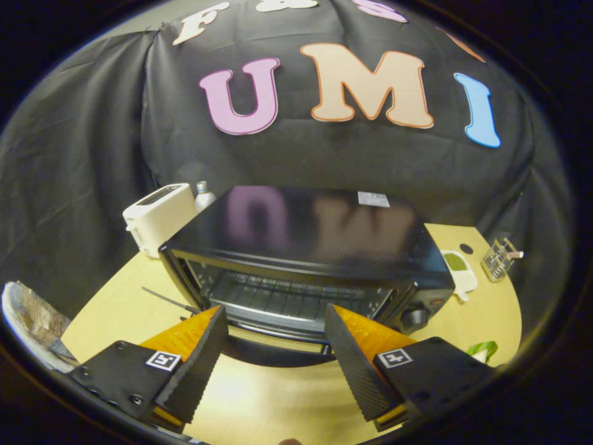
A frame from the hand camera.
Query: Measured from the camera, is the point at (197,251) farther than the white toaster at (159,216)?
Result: no
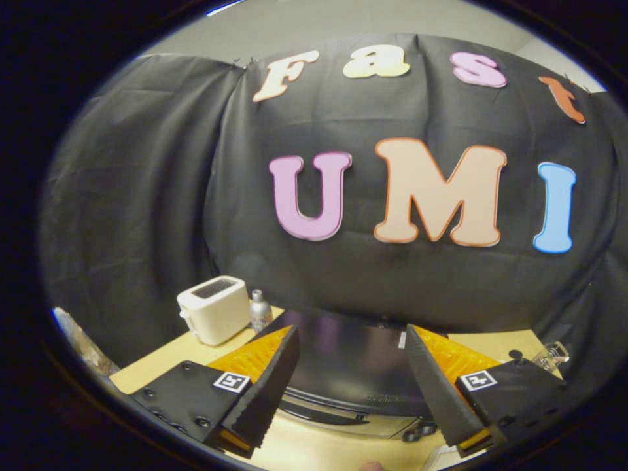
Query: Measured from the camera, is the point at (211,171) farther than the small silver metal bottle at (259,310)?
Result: yes
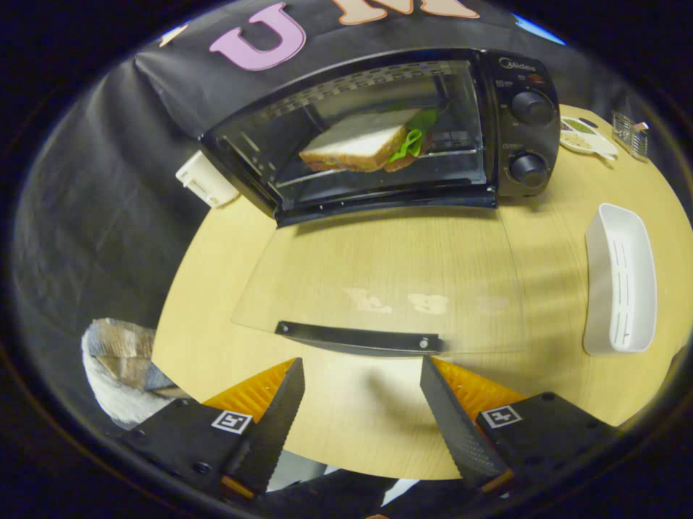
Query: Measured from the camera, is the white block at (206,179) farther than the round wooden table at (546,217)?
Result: yes
